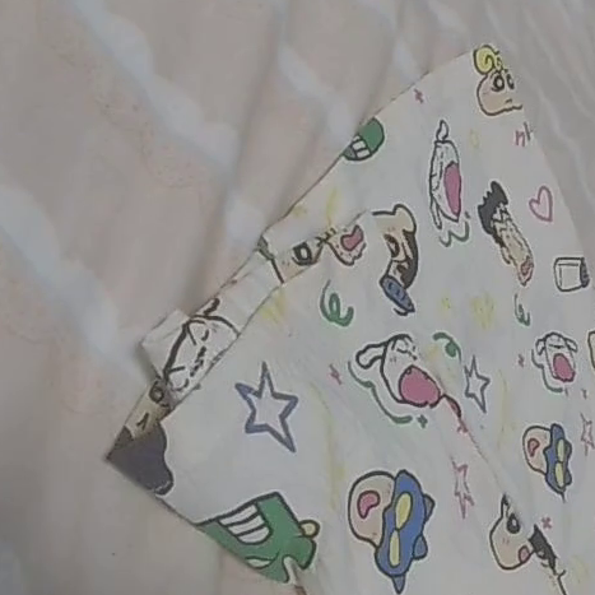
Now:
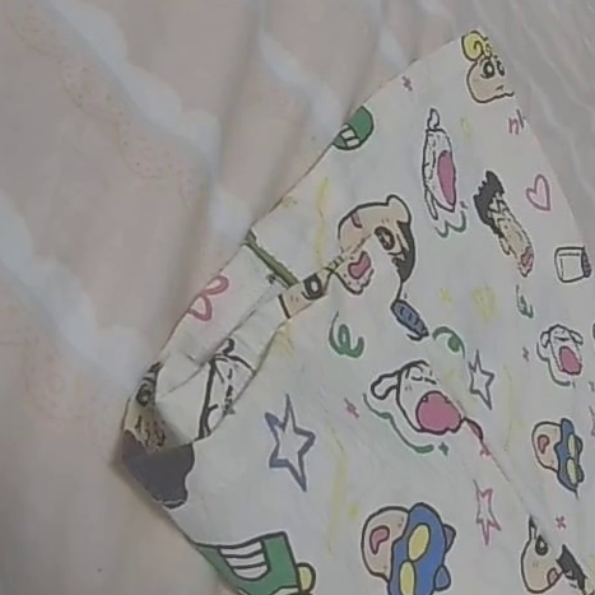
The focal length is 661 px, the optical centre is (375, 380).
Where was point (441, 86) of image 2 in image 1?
[451, 98]
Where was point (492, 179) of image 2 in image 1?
[497, 189]
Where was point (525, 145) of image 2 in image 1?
[531, 158]
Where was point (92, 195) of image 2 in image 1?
[116, 202]
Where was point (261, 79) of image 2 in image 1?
[278, 91]
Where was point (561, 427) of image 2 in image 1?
[551, 431]
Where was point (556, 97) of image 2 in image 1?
[564, 108]
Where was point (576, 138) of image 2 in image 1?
[581, 149]
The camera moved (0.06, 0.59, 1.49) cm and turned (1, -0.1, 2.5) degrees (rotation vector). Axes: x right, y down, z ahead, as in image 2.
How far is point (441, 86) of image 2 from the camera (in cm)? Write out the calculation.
Match in image 1: (451, 98)
Lens distortion: too large to triangulate
Depth ≈ 33.2 cm
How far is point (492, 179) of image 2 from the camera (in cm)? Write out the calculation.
Match in image 1: (497, 189)
Lens distortion: too large to triangulate
Depth ≈ 36.7 cm
